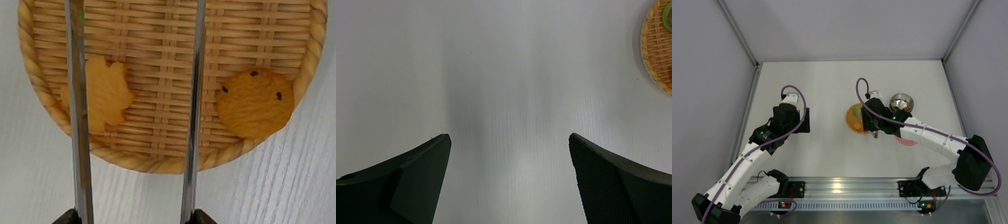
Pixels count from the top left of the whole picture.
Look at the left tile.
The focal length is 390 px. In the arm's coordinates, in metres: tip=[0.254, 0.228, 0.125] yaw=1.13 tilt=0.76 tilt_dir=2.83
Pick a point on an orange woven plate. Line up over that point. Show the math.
Orange woven plate: pixel (163, 160)
Going straight down, the gripper lands at: (153, 178)
Gap right in the picture ≈ 0.006 m
Gap up in the picture ≈ 0.011 m
Picture right, in the arm's axes = (cos(yaw), sin(yaw)) = (cos(1.13), sin(1.13)) = (0.427, 0.904)
Picture up, in the arm's axes = (-sin(yaw), cos(yaw)) = (-0.904, 0.427)
Move = gap right · picture right + gap up · picture up = 0.006 · (0.427, 0.904) + 0.011 · (-0.904, 0.427) = (-0.007, 0.010) m
Target = tip + move = (0.254, 0.228) + (-0.007, 0.010) = (0.247, 0.238) m
Distance to move = √((-0.007)² + 0.010²) = 0.012 m
Lined up before the move (within 0.02 m)? 0.012 < 0.02, so yes
